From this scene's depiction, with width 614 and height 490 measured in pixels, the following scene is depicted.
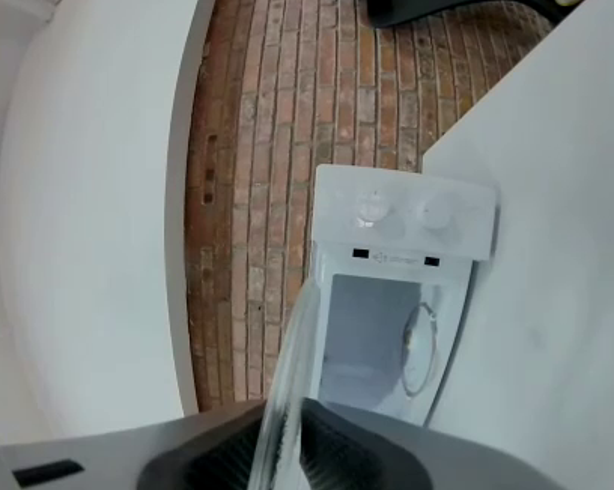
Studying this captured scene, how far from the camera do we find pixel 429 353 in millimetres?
345

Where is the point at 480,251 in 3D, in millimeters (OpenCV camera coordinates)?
(242, 1, 283)

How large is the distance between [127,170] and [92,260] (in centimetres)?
33.3

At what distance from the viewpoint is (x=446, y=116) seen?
602mm

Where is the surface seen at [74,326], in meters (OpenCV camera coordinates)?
(-0.955, 0.295, 0.626)

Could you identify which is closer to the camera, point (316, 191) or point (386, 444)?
point (386, 444)

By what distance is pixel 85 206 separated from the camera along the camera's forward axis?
22.65 inches

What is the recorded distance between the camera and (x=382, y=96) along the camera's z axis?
622mm

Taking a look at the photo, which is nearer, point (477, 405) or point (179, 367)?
point (477, 405)

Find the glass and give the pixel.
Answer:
(294, 372)

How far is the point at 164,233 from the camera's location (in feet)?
1.87

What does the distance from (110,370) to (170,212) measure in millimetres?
689

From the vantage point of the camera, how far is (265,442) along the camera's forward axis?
0.254 feet

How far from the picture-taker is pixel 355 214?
28.8 cm

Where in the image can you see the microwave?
(390, 310)

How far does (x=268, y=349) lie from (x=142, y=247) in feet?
1.68

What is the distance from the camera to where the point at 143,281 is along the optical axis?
1.885ft

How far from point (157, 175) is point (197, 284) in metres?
0.37

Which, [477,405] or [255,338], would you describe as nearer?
[477,405]
